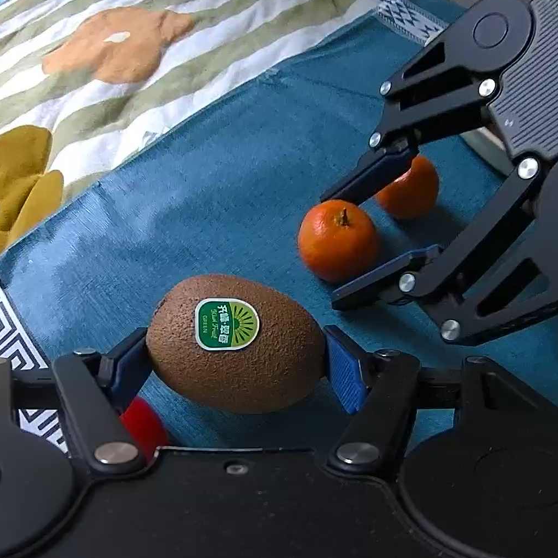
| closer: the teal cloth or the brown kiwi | brown kiwi |
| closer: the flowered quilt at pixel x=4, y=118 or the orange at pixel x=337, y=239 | orange |
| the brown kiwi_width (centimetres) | 6.0 |
